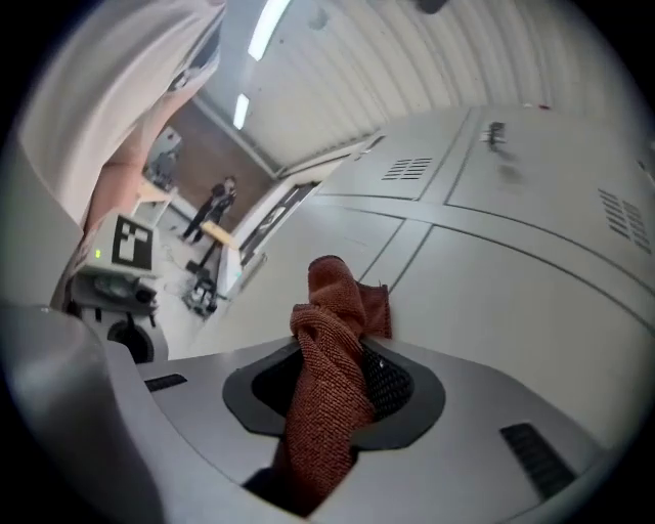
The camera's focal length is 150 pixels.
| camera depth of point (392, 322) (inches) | 4 |
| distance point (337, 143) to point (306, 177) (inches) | 41 |
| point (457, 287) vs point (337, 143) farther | point (337, 143) |
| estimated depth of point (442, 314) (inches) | 3 |
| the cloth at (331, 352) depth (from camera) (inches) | 3 |
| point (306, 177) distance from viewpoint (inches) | 117 |
